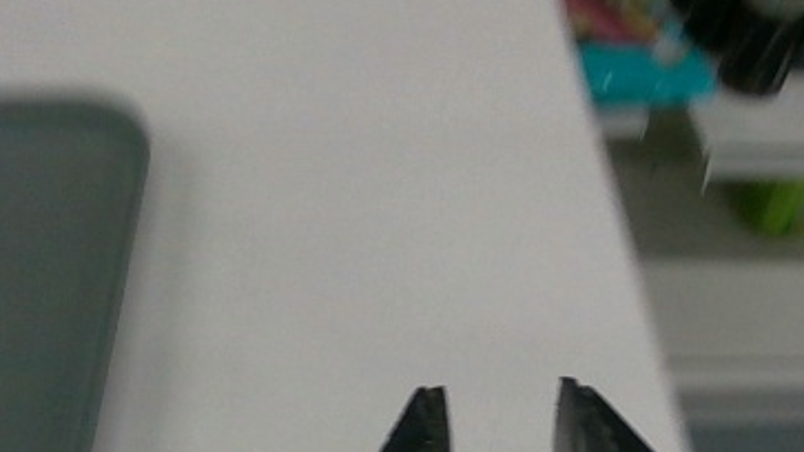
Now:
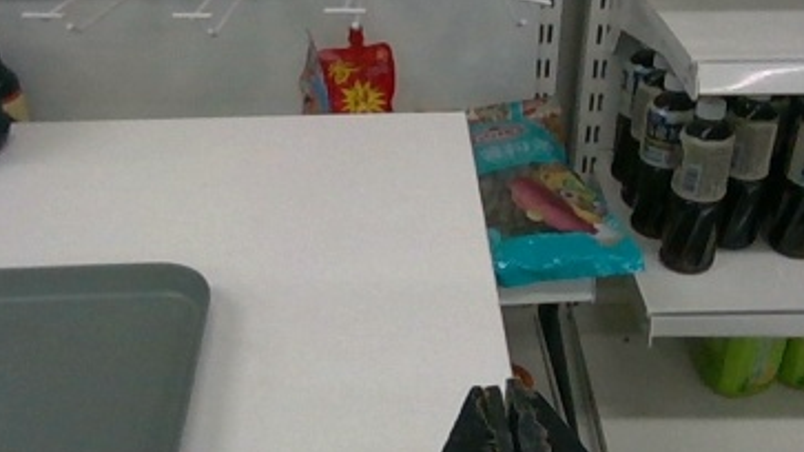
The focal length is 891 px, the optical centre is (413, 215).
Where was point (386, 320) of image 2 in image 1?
[433, 186]
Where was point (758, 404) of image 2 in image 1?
[802, 245]
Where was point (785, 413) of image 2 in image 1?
out of view
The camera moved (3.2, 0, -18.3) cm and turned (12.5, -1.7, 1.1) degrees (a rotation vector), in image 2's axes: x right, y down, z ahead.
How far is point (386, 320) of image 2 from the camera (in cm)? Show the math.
Same point in image 1: (433, 186)
Lens distortion: small
Without the rotation = (433, 186) rotated by (-12.5, 1.7, -1.1) degrees = (461, 382)
Disparity in x = 461 - 386 = 75 px
Pixels from centre = 461 - 413 = 48 px
Depth = (focal length * move right - pixels from centre * move ahead) / disparity = (891 * 3.2 - 48 * (-18.3)) / 75 = (2851.2 - (-878.4)) / 75 = 3729.6 / 75 = 49.7 cm
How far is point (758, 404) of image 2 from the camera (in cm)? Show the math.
Same point in image 1: (802, 245)
Lens distortion: small
Without the rotation = (802, 245) rotated by (-12.5, 1.7, -1.1) degrees = (849, 438)
Disparity in x = 849 - 758 = 91 px
Pixels from centre = 849 - 413 = 436 px
Depth = (focal length * move right - pixels from centre * move ahead) / disparity = (891 * 3.2 - 436 * (-18.3)) / 91 = (2851.2 - (-7978.8)) / 91 = 10830 / 91 = 119.0 cm
